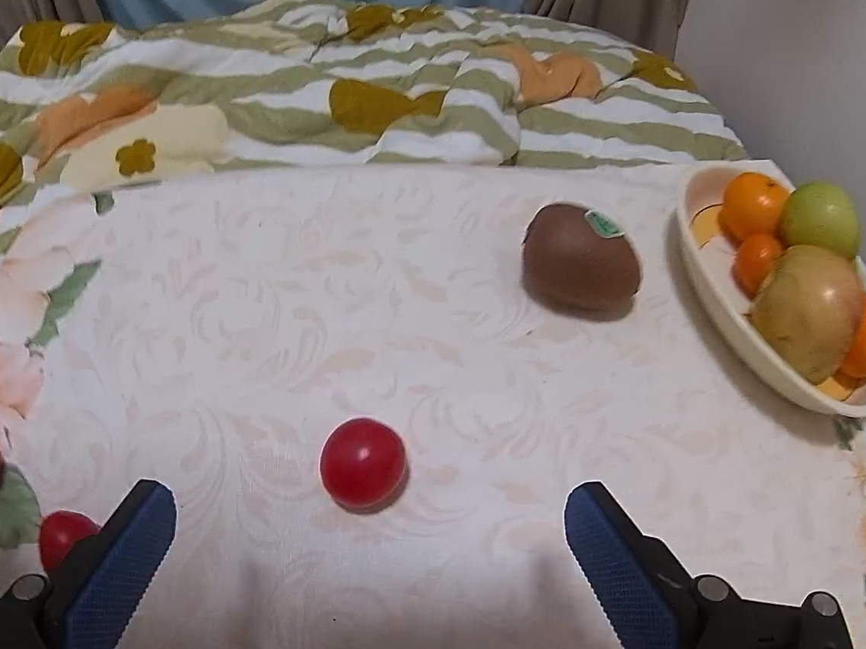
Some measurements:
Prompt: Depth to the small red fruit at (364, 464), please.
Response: 16.3 centimetres

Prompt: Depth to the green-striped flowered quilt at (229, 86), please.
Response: 69.3 centimetres

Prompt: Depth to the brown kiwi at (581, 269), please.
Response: 19.8 centimetres

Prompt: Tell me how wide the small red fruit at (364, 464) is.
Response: 3.2 centimetres

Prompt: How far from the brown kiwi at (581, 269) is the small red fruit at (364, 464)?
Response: 13.1 centimetres

